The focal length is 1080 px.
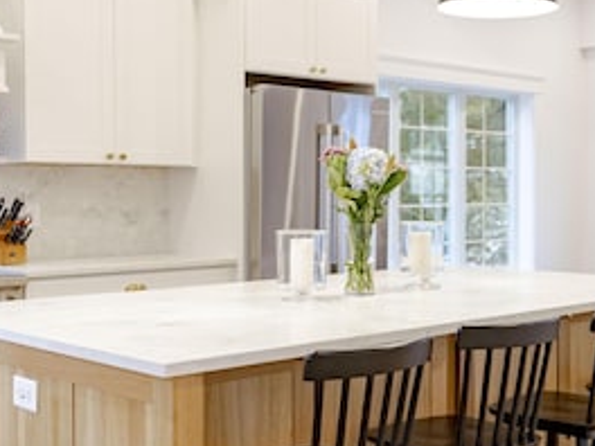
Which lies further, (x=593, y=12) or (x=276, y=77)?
(x=593, y=12)

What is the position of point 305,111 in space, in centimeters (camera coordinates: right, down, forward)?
(5, -56, 549)

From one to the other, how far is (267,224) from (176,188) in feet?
2.16

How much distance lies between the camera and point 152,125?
534 cm

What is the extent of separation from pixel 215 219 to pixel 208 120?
494 mm

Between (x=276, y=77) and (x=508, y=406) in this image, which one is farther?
(x=276, y=77)

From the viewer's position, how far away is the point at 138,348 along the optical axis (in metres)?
2.27

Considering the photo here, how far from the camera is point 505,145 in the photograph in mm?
8083

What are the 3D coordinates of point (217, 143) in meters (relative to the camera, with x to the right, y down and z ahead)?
(-0.39, -0.39, 5.47)

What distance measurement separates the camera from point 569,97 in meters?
8.29

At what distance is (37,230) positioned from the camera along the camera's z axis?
5375 mm

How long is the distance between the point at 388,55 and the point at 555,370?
3697mm

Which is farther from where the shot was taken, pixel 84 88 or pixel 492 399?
pixel 84 88

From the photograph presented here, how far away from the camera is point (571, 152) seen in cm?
834

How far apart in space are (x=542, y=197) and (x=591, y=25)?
141 cm

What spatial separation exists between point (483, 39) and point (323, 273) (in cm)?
463

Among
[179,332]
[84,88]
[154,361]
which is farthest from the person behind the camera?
[84,88]

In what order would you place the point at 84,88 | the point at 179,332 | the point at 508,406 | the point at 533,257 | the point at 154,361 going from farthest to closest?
1. the point at 533,257
2. the point at 84,88
3. the point at 508,406
4. the point at 179,332
5. the point at 154,361

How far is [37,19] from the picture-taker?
4.91 metres

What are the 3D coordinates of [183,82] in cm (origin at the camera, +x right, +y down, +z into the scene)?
(-55, -69, 546)

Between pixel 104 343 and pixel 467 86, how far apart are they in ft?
18.1

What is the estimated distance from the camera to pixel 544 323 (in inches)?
101

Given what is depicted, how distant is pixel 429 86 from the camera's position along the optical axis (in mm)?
7347
